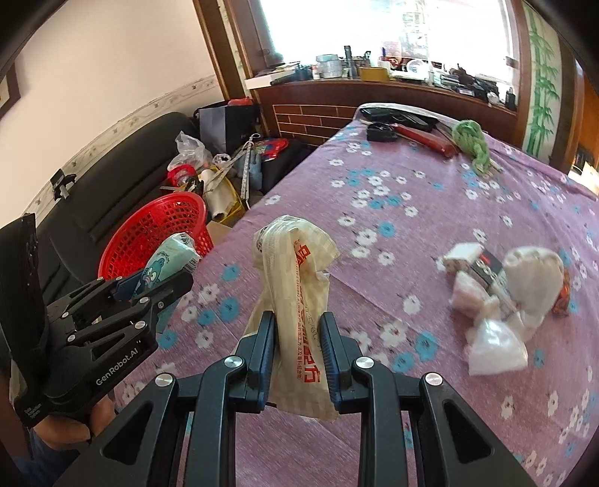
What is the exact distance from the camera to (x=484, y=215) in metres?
0.240

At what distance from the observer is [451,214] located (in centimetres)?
25.3

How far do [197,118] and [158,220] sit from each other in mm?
949

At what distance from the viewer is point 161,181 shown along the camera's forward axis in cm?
97.1

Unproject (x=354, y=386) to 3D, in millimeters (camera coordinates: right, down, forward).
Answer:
(21, 45, 71)

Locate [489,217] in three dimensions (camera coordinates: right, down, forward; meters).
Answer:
(0.277, -0.059, 0.236)

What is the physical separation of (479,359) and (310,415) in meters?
0.130

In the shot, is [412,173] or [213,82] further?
[213,82]

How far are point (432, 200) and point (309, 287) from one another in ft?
0.854

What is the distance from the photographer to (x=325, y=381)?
100 millimetres

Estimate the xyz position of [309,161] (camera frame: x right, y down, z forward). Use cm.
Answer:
(2.6, -17.7, 39.0)

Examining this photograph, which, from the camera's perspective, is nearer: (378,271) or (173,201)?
(378,271)

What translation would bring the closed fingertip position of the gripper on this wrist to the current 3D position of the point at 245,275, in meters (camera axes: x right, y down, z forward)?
(-0.055, -0.018, 0.119)

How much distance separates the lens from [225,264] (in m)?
0.262

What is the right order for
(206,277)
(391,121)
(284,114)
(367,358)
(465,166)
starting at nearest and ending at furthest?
(367,358) → (206,277) → (465,166) → (391,121) → (284,114)

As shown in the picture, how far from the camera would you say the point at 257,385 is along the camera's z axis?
0.073m

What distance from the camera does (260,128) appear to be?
1140 mm

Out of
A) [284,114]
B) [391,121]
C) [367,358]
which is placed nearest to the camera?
[367,358]

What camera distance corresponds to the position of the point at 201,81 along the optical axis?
3.605 ft

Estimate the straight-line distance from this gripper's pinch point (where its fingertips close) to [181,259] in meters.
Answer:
0.101

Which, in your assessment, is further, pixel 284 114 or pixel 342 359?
pixel 284 114

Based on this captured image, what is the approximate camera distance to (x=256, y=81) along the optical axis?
851 mm

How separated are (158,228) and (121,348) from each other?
0.344 meters

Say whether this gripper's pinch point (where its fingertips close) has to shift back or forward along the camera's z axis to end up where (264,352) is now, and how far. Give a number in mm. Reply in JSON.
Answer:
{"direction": "back", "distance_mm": 42}

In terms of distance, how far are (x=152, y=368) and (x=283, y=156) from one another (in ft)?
3.052

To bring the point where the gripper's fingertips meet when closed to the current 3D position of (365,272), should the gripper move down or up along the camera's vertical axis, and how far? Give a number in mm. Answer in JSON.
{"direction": "up", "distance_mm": 23}

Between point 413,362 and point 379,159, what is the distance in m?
0.342
